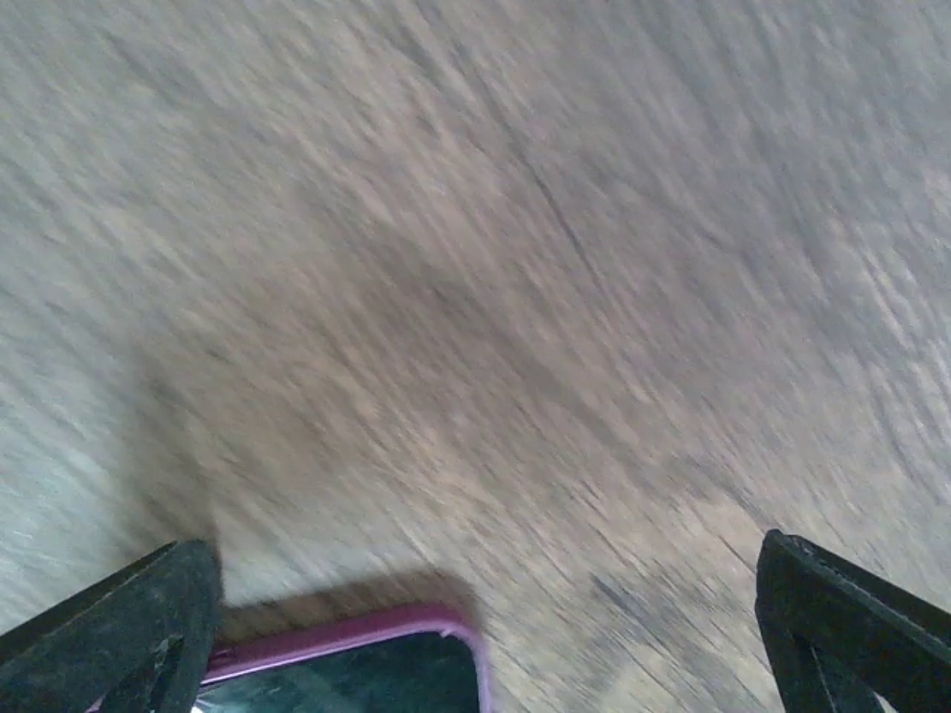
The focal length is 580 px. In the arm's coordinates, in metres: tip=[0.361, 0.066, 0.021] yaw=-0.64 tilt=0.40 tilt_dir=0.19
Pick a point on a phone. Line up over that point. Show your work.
Phone: pixel (404, 660)
Spot straight below the gripper: (463, 536)
Error right in the picture: about -0.012 m
Error up in the picture: about -0.020 m
Picture right, in the arm's axes = (cos(yaw), sin(yaw)) = (cos(-0.64), sin(-0.64)) = (0.802, -0.597)
Picture up, in the arm's axes = (-sin(yaw), cos(yaw)) = (0.597, 0.802)
Move = error right * picture right + error up * picture up = -0.012 * (0.802, -0.597) + (-0.020) * (0.597, 0.802) = (-0.022, -0.009) m
Goal = tip + move = (0.361, 0.066) + (-0.022, -0.009) = (0.339, 0.057) m
Length of the move = sqrt((-0.022)^2 + (-0.009)^2) = 0.024 m
Already lined up (within 0.02 m)? 0.024 >= 0.02, so no
